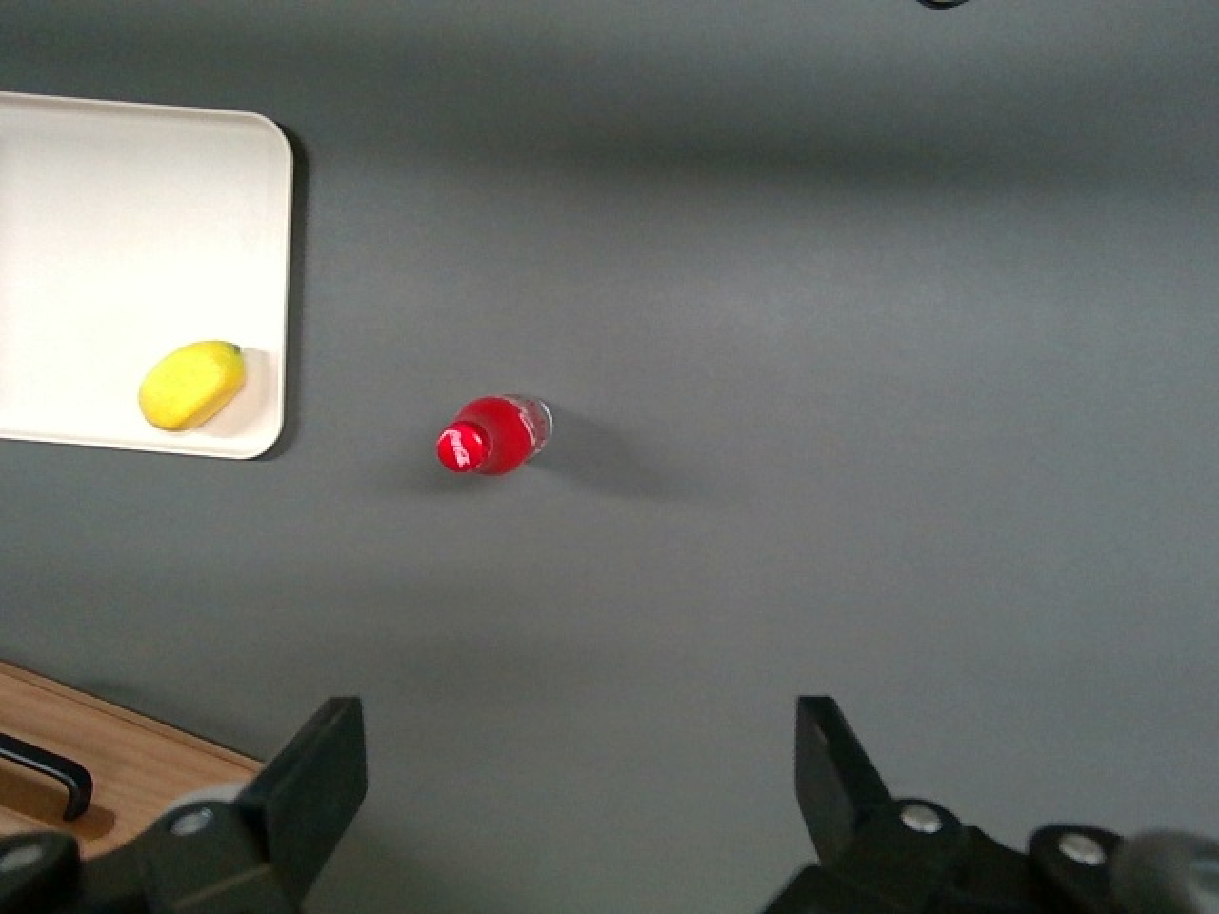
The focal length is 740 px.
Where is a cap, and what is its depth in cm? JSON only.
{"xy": [463, 446], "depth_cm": 40.1}
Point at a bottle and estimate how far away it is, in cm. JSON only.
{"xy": [498, 433], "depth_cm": 43.6}
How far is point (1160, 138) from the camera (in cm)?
55.2
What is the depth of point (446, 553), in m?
0.595
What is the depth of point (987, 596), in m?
0.591
